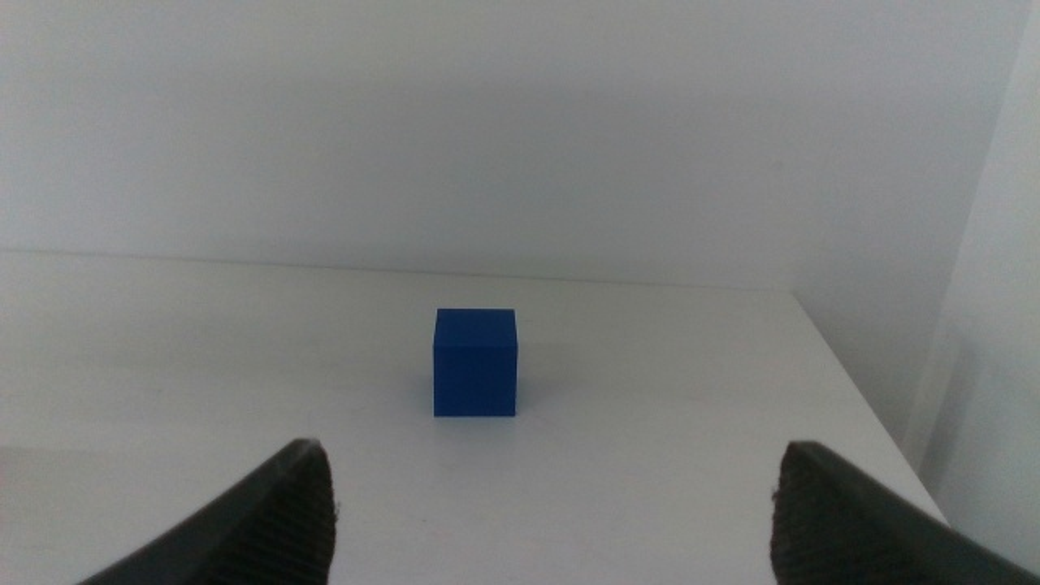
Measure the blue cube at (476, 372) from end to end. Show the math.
Real size ≈ 6.6 cm
Opposite edges: (476, 309), (476, 415)
Size in pixels = 415 - 309 = 106 px
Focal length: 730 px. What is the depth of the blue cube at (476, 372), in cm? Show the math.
Distance from the camera = focal length × real size / size in pixels = 730 × 6.6 / 106 = 45.5 cm
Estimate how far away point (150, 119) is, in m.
0.629
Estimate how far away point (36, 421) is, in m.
0.431
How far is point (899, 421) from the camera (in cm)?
69.9
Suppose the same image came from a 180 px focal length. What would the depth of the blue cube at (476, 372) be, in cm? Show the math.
Distance from the camera = focal length × real size / size in pixels = 180 × 6.6 / 106 = 11.2 cm
